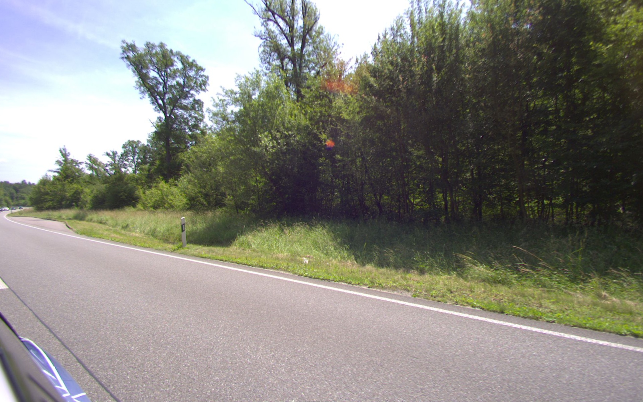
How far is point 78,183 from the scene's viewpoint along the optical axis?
73312 millimetres

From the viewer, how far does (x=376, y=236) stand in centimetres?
1070

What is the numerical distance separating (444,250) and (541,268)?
2.40m

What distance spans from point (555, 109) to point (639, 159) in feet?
10.7

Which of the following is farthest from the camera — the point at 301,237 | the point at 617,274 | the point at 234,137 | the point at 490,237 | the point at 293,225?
the point at 234,137

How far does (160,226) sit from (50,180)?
76510mm

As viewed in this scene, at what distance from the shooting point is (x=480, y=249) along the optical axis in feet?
28.5

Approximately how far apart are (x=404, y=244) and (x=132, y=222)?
74.7 ft

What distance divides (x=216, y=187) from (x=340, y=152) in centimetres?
1387

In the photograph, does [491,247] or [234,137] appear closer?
[491,247]

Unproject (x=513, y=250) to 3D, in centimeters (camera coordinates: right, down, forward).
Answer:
(494, 123, 836)

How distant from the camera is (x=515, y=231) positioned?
1042 cm

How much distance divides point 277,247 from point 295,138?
23.5 feet

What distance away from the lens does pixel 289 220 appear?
15.5 m

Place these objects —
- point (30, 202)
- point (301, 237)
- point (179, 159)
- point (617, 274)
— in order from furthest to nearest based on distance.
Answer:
1. point (30, 202)
2. point (179, 159)
3. point (301, 237)
4. point (617, 274)

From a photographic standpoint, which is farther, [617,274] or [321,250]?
[321,250]

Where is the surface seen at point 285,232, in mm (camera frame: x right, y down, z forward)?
(-1167, 1188, 12394)

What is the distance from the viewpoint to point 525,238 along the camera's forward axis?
905 cm

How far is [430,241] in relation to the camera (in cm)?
944

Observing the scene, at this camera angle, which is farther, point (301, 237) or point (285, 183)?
point (285, 183)

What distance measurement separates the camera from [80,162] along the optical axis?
77.6 metres

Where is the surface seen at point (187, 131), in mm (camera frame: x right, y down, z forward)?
(-23630, -12184, 61292)

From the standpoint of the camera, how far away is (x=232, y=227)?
15569mm
